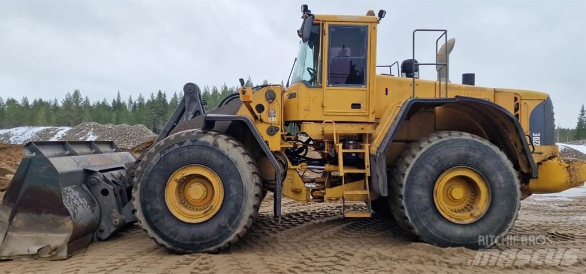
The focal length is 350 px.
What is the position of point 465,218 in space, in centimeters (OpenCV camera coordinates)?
(208, 98, 418)

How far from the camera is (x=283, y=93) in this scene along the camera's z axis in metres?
4.96

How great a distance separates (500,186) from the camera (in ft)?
13.7

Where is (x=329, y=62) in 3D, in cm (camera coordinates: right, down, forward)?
(48, -99, 464)

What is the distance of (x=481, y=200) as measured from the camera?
13.8ft

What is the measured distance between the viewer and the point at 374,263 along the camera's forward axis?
373cm

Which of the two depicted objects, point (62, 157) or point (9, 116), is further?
point (9, 116)

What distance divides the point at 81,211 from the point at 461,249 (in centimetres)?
439

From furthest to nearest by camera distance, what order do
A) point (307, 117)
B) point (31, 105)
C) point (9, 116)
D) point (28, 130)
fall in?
point (31, 105), point (9, 116), point (28, 130), point (307, 117)

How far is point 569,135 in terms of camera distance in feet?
202

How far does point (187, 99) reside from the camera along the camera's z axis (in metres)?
5.30

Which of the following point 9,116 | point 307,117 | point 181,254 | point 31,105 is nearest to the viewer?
point 181,254

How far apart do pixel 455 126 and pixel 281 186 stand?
2.70m

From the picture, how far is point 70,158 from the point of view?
4331 millimetres

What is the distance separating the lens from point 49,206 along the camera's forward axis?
3825 millimetres

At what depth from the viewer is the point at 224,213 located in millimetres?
3982

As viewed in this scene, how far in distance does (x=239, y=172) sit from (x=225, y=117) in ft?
2.27

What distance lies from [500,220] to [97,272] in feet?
14.7

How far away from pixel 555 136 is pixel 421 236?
257 cm

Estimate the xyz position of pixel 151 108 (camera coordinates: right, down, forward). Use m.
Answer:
(-19.72, -4.00, 48.32)

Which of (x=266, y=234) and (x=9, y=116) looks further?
(x=9, y=116)

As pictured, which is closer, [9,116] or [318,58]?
[318,58]

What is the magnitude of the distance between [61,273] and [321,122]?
3.32 m
